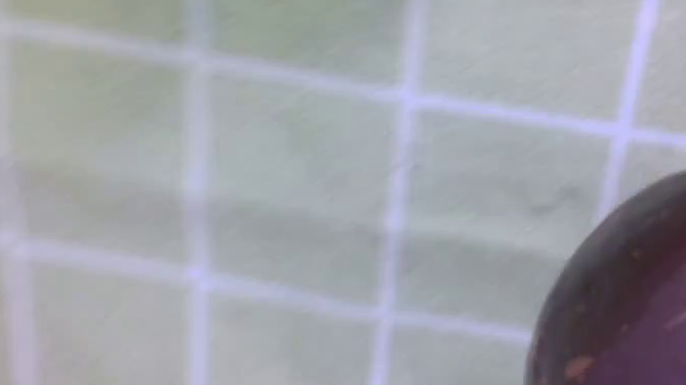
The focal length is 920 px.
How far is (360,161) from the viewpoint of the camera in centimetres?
17.4

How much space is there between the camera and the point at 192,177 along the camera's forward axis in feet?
0.598

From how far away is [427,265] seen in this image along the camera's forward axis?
0.178 meters

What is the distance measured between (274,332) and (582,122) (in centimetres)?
7.6

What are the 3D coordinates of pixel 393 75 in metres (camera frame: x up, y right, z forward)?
(0.021, 0.009, 0.166)

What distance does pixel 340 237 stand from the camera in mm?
180

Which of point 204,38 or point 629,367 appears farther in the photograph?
point 204,38

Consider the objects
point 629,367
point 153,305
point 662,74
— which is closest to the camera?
point 629,367

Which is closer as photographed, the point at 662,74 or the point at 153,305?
the point at 662,74

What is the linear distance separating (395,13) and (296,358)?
7.4 centimetres

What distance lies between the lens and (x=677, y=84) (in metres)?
0.156

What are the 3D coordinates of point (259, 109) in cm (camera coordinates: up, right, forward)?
(1.5, -1.5, 17.4)

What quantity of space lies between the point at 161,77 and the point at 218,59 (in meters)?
0.012

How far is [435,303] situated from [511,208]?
0.083 ft

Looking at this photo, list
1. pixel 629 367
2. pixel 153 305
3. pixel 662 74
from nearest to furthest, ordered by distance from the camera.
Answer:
1. pixel 629 367
2. pixel 662 74
3. pixel 153 305

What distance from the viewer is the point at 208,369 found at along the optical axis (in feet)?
0.648

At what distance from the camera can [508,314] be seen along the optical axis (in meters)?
0.178

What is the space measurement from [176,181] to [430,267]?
0.052m

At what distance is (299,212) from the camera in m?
0.180

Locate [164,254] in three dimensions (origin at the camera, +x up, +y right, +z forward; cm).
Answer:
(-1.3, -3.6, 19.0)

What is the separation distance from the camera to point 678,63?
15.5 cm

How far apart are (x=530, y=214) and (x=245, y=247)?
5.7 cm
